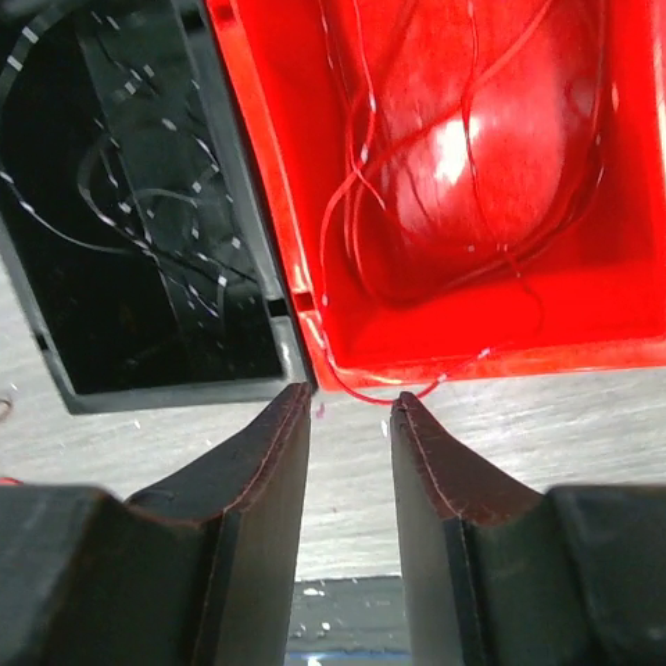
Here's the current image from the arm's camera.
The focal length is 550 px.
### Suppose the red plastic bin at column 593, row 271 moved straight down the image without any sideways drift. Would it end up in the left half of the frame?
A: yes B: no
B

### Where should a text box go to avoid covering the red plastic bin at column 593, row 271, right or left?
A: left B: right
A

